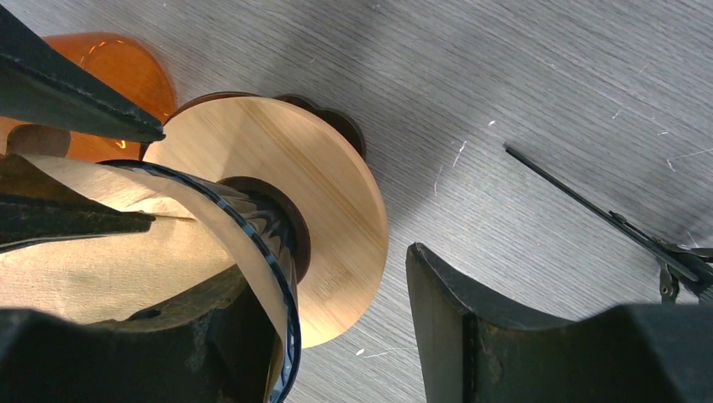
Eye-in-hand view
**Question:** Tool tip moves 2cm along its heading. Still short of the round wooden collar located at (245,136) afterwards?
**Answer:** yep

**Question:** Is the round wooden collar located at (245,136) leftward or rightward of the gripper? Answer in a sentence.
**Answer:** In the photo, the round wooden collar located at (245,136) is found to the left of the gripper.

